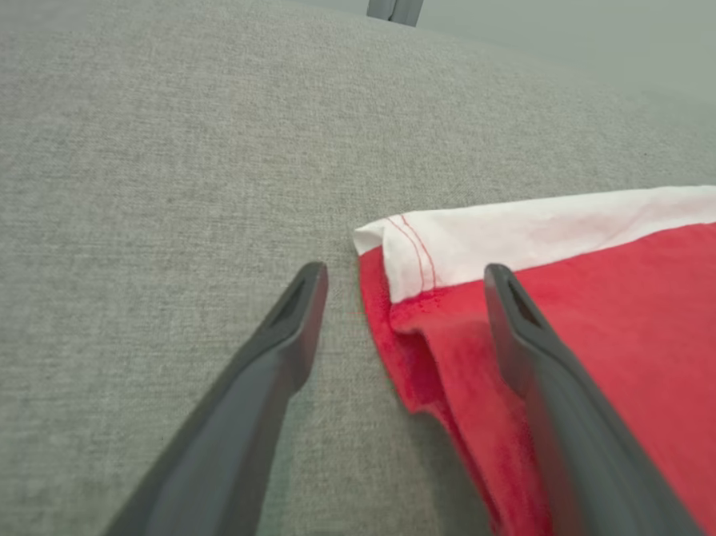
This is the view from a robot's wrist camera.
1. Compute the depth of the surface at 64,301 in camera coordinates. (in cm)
10.9 cm
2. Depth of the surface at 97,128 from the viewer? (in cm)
14.5 cm
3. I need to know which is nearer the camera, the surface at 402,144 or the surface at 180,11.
the surface at 402,144
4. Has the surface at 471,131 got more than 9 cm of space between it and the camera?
yes
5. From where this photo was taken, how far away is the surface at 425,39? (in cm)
26.3 cm
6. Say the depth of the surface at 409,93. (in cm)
20.3 cm
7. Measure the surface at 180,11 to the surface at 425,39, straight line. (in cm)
15.3 cm
